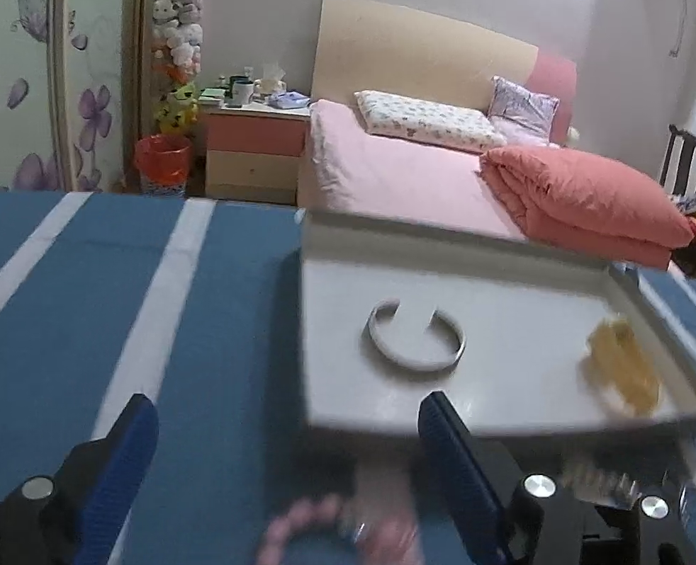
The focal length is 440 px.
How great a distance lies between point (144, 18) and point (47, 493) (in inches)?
85.81

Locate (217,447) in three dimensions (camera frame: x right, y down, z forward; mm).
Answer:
(-61, 80, 192)

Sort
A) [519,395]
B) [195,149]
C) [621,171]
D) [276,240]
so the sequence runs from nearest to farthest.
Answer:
[519,395]
[276,240]
[621,171]
[195,149]

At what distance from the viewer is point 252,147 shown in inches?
71.19

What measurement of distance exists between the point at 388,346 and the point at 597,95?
2.68m

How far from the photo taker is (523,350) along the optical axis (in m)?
0.30

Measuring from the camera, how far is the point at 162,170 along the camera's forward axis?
169.6 cm

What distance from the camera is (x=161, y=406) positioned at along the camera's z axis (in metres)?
0.20

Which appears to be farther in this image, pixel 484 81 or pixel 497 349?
pixel 484 81

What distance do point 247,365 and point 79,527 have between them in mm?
184

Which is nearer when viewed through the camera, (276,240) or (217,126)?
(276,240)

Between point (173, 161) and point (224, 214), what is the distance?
1.53m

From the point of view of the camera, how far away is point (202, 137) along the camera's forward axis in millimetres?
1892

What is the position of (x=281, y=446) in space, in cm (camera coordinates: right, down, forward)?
(-3.1, 8.1, 20.2)

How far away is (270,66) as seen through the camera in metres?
1.92

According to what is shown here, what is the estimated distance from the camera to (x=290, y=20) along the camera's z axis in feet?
5.91

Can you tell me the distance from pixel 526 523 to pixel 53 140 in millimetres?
1553

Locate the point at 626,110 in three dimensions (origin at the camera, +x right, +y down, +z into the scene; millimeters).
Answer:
(1817, -1087, 2213)

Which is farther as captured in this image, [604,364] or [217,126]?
[217,126]

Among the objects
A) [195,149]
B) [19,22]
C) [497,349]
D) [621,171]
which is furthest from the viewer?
[195,149]

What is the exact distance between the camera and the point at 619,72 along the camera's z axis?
2.07 metres

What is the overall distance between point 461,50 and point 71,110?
70.11 inches

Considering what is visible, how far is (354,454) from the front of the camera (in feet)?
0.63
